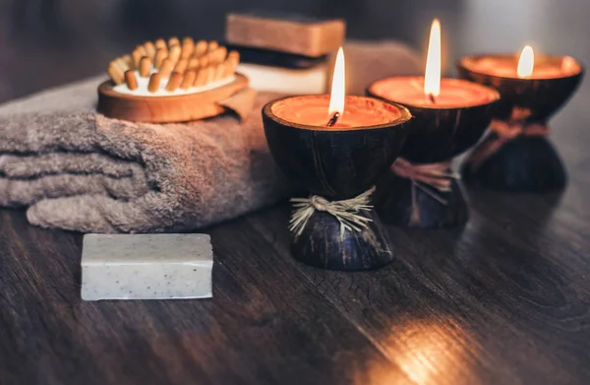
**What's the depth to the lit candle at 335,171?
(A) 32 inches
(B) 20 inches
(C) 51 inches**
(A)

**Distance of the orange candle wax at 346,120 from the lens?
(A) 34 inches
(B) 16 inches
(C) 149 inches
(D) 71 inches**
(A)

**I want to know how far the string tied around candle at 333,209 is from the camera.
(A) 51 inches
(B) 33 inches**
(B)

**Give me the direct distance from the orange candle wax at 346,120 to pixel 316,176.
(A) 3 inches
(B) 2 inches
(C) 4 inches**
(A)

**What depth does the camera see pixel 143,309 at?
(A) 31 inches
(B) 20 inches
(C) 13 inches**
(A)

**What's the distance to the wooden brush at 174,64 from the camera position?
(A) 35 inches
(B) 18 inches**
(A)

